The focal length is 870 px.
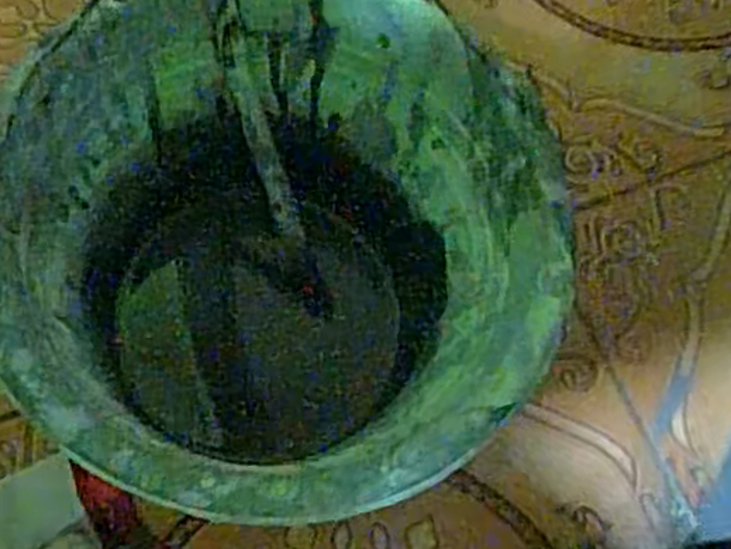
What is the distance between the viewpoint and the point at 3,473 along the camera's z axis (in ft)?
1.482

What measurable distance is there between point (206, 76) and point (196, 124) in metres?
0.025

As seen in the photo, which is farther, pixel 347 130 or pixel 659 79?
pixel 659 79

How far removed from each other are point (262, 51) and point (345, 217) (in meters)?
0.101

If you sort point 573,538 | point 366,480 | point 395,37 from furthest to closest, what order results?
point 573,538 > point 395,37 > point 366,480

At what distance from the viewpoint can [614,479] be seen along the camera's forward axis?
0.500 meters

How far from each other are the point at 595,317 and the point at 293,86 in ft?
0.756

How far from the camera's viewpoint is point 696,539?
49.1 centimetres

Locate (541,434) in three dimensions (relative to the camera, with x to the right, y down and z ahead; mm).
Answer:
(96, 88, 503)

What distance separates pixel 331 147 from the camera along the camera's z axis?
0.449 metres

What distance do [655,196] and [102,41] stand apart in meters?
0.357

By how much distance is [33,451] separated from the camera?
1.497 feet

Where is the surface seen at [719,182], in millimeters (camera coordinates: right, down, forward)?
(224, -60, 585)

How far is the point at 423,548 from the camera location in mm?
473

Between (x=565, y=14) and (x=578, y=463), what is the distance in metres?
0.305

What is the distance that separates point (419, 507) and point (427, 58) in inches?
9.25

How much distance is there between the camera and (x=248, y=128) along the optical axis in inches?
17.15

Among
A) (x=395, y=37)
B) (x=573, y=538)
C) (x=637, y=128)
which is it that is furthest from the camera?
(x=637, y=128)

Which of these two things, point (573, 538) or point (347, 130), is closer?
point (347, 130)

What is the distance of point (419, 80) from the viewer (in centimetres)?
43.0

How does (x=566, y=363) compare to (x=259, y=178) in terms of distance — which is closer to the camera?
(x=259, y=178)

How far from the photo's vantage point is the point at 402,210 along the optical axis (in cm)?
46.6

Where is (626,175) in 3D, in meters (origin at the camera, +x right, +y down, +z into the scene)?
(0.162, -0.063, 0.568)
